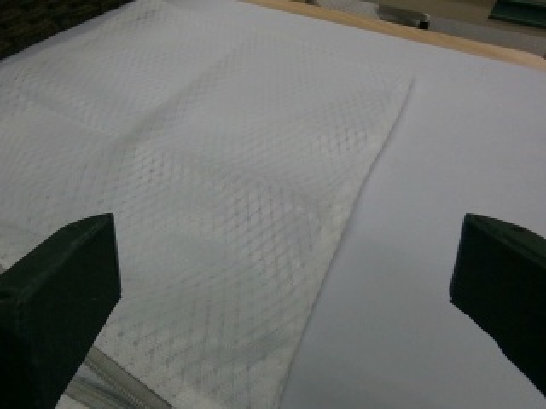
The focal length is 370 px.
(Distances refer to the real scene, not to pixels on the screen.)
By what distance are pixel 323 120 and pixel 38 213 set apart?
0.613 ft

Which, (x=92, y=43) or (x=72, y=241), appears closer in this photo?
(x=72, y=241)

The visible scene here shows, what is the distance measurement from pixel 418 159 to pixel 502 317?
7.06 inches

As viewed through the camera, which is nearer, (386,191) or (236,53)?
(386,191)

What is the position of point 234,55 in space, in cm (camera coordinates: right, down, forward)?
(-3.3, -12.9, 31.9)

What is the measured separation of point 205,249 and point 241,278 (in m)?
0.02

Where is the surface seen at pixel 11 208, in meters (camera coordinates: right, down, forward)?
(-0.137, 0.002, 0.186)

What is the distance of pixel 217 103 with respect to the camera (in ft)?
0.88

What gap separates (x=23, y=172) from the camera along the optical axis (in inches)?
8.03

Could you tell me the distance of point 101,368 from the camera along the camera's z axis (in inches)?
5.35

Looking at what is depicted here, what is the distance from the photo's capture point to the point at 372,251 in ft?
0.62

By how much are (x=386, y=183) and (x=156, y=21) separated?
279 mm

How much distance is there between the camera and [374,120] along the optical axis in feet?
0.88

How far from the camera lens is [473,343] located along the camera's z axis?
16.1 cm

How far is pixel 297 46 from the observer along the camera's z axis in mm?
340

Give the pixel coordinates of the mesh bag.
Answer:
[190,179]

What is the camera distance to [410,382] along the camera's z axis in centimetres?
14.8

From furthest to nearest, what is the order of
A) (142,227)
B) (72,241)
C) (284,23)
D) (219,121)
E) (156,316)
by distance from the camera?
(284,23) > (219,121) > (142,227) > (156,316) > (72,241)
